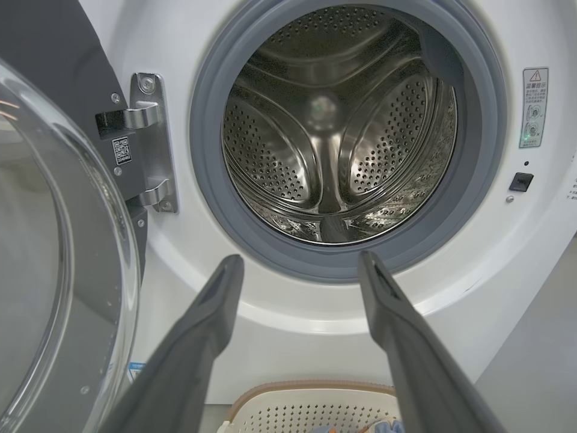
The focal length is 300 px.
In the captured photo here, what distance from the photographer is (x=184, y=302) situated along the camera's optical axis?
36.1cm

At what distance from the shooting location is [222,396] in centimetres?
47.8

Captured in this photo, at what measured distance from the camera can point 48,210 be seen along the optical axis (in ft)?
0.58

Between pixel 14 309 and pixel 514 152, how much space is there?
0.42m

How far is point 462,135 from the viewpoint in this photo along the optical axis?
0.988 feet

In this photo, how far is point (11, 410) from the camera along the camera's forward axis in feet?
0.62

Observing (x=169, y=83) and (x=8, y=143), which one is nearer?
(x=8, y=143)

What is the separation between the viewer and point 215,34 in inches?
9.32

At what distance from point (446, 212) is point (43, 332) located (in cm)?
37.6

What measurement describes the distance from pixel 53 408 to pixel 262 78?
48.5cm

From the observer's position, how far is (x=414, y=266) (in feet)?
1.22

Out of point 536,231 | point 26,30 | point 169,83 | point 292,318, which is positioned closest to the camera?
point 26,30

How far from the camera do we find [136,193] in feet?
0.86

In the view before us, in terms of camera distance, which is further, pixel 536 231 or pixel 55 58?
pixel 536 231

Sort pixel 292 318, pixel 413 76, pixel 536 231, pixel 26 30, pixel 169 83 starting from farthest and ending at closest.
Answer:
1. pixel 413 76
2. pixel 292 318
3. pixel 536 231
4. pixel 169 83
5. pixel 26 30

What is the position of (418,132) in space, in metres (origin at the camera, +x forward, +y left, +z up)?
(0.538, -0.241, 0.157)

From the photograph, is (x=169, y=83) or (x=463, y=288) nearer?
(x=169, y=83)

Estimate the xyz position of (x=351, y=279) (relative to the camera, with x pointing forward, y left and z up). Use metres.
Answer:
(0.379, -0.080, -0.080)

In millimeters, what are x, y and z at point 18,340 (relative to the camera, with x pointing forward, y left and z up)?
(187, 165, -76)

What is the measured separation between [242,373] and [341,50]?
0.53 meters

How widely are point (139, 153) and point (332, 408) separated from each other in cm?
43.4

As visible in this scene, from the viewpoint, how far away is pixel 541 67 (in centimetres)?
24.3

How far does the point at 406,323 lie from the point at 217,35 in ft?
0.82
